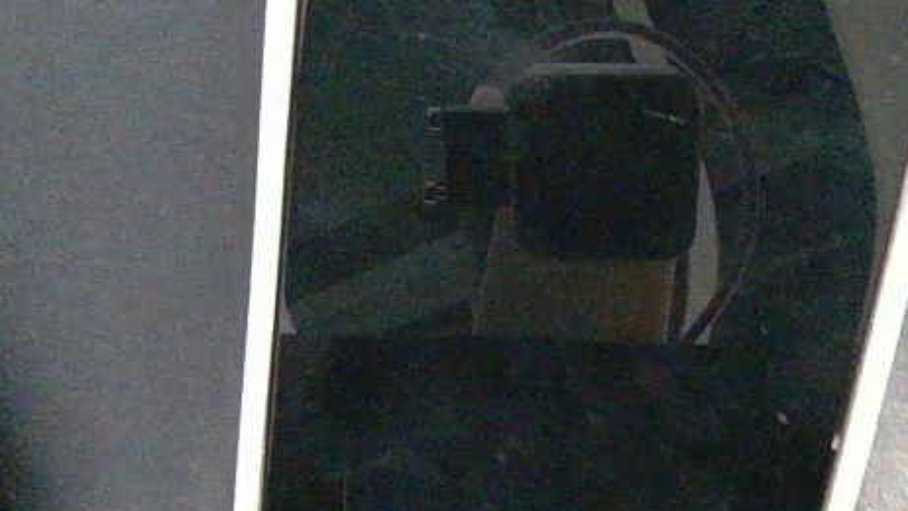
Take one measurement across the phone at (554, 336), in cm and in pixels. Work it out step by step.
True span ≈ 7.8 cm
Edge pixels: (250, 317), (890, 359)
Apparent span = √((890 − 250)² + (359 − 317)²) = 641 px
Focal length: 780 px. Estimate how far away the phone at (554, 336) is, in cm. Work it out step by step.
Distance = focal length × true span ÷ apparent span = 780 × 7.8 ÷ 641 = 9.5 cm
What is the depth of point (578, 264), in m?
0.093
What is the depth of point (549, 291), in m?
0.093
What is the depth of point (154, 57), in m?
0.095
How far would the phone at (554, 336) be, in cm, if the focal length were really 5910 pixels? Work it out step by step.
Distance = focal length × true span ÷ apparent span = 5910 × 7.8 ÷ 641 = 71.9 cm
